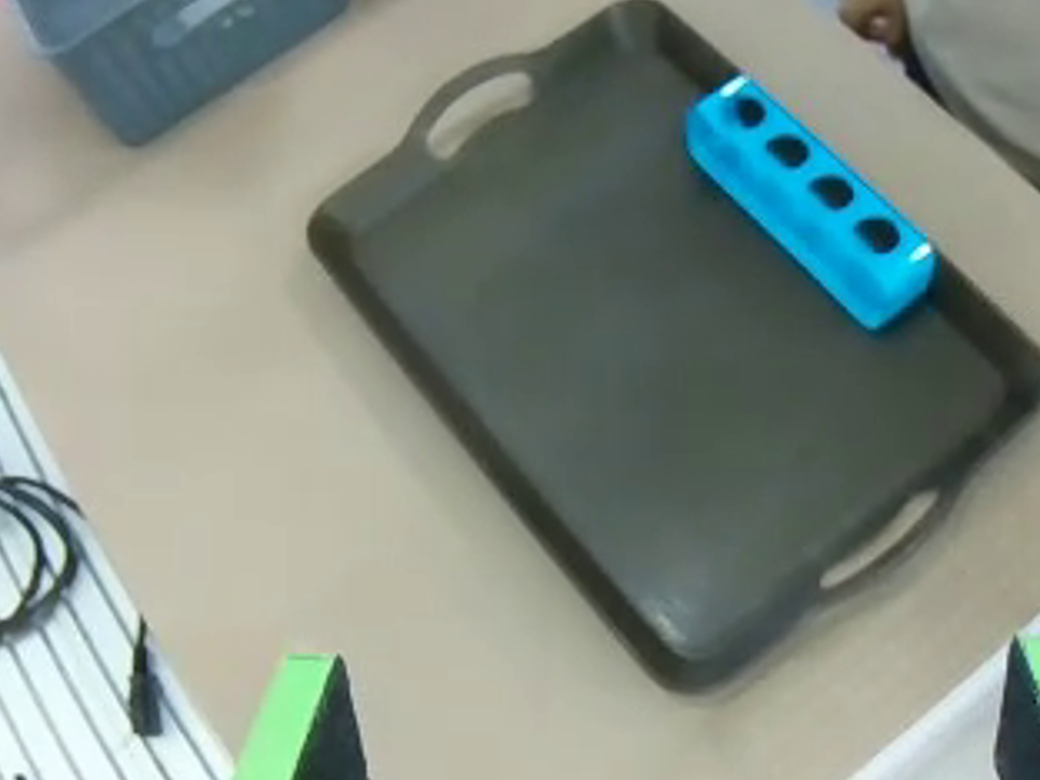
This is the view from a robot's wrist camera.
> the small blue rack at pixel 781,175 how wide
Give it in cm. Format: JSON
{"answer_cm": 6.2}
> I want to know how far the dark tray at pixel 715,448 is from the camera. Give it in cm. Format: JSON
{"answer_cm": 68.5}
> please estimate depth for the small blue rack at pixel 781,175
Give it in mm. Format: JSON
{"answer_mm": 694}
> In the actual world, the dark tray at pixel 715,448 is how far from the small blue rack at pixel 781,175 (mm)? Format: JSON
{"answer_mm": 161}
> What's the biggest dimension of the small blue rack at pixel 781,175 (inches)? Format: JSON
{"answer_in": 6.9}
